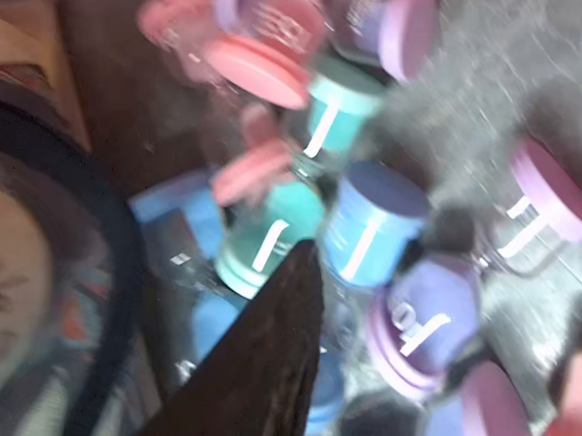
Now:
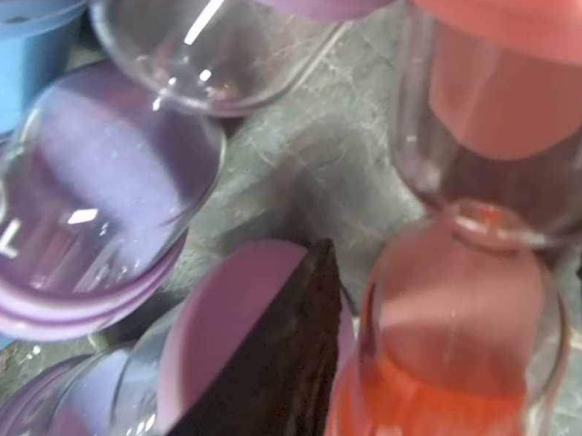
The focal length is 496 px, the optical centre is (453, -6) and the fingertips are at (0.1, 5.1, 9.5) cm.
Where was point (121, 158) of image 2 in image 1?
[459, 295]
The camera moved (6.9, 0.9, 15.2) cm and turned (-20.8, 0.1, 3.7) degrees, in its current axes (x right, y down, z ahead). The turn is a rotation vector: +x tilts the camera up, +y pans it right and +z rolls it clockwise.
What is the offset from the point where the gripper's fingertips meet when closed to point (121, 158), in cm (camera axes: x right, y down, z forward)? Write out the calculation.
Same point in image 1: (459, 295)
Lens distortion: small
Without the rotation = (459, 295) rotated by (20.8, -0.1, -3.7) degrees = (469, 85)
Parallax in x = 469 - 121 = 348 px
Pixels from centre = 469 - 453 = 16 px
Depth = (focal length * move right - pixels from centre * move ahead) / parallax = (496 * 6.9 - 16 * 15.2) / 348 = (3422.4 - 243.2) / 348 = 3179.2 / 348 = 9.1 cm
Right of the camera ~ -6.1 cm
Down from the camera ~ 2.8 cm
Offset = (right, down, depth) - fingertips = (-6.1, 2.8, 9.1) - (0.1, 5.1, 9.5) = (-6.2, -2.3, -0.4) cm
Between the fingers? no
